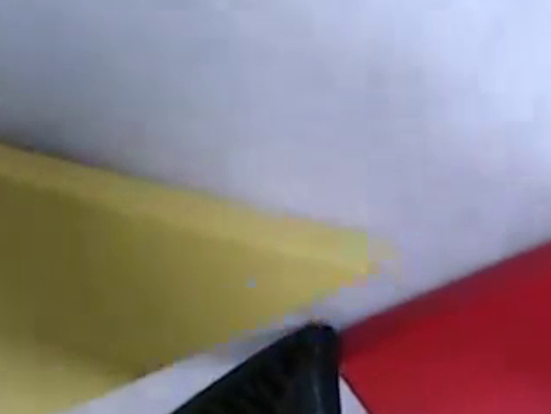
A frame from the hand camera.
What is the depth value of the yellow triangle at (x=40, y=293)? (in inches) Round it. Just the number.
5
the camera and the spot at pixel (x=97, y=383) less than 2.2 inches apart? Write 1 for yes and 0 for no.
0
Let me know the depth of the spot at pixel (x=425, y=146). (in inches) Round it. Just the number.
4
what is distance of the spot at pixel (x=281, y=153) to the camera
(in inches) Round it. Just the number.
4
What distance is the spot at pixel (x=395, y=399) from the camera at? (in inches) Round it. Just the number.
5
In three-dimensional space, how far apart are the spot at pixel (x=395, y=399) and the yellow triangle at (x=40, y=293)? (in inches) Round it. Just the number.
2
